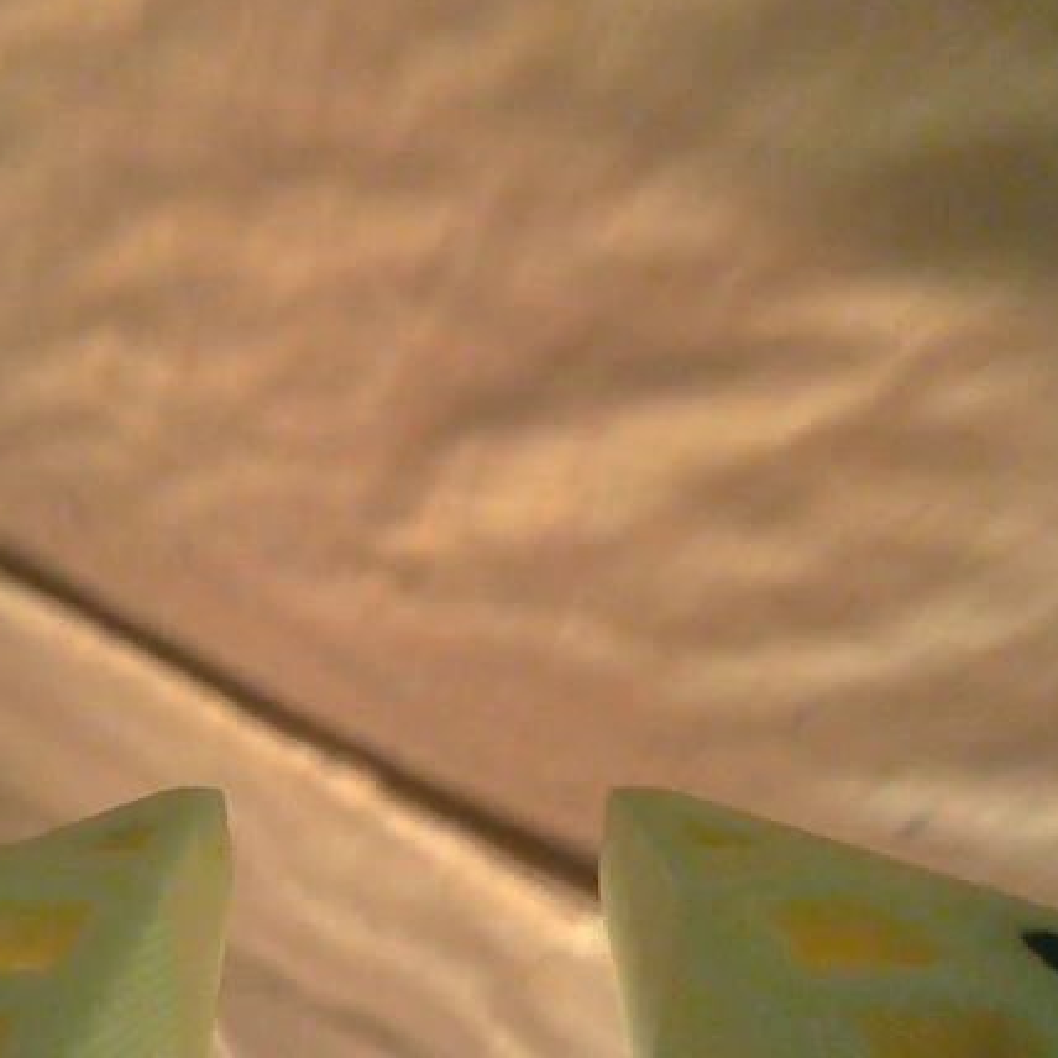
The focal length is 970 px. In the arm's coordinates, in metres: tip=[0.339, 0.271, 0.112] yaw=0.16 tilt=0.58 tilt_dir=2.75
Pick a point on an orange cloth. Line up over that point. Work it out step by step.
Orange cloth: pixel (547, 317)
Where the gripper would land: (676, 580)
Gap right in the image ~ -0.025 m
Gap up in the image ~ 0.048 m
Image right, in the arm's axes = (cos(yaw), sin(yaw)) = (cos(0.16), sin(0.16)) = (0.987, 0.159)
Image up, in the arm's axes = (-sin(yaw), cos(yaw)) = (-0.159, 0.987)
Move = gap right * image right + gap up * image up = -0.025 * (0.987, 0.159) + 0.048 * (-0.159, 0.987) = (-0.032, 0.043) m
New position = tip + move = (0.339, 0.271) + (-0.032, 0.043) = (0.307, 0.314) m
Length of the move = sqrt((-0.032)**2 + 0.043**2) = 0.054 m
Already lined up (within 0.02 m)? 0.054 >= 0.02, so no
